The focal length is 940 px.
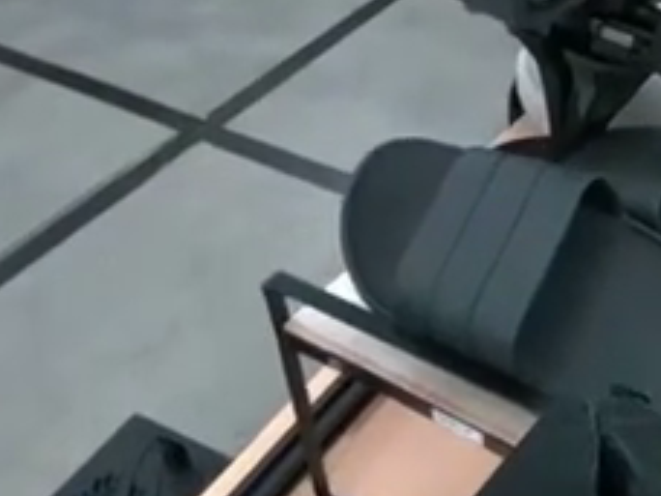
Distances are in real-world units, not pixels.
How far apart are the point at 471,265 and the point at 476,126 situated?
1992 millimetres

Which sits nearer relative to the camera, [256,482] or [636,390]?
[636,390]

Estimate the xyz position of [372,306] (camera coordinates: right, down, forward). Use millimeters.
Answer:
(20, 26, 420)

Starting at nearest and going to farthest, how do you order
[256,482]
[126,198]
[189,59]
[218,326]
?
[256,482] → [218,326] → [126,198] → [189,59]

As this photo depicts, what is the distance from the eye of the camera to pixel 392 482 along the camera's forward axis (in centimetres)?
56.3

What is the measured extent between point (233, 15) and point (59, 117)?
636 millimetres

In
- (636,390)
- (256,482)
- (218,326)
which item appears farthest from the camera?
(218,326)

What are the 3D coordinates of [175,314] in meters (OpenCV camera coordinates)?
(-0.299, 0.135, 1.963)

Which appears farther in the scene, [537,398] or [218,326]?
[218,326]

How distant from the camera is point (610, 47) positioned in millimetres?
442

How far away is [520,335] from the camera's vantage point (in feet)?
1.25

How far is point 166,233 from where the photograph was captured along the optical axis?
7.144ft

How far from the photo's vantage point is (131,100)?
8.626 feet

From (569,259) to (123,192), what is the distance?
6.597 feet

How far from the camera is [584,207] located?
39.9 centimetres

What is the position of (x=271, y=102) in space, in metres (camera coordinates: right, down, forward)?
(-0.143, -0.378, 2.534)

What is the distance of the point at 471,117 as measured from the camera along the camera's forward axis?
2.37 metres

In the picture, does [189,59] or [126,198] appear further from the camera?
[189,59]

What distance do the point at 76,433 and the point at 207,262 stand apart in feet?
1.55

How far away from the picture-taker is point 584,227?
397 mm

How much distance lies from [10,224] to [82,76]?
2.093 ft

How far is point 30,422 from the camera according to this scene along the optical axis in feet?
5.92

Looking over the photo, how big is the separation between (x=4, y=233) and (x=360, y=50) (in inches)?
41.67
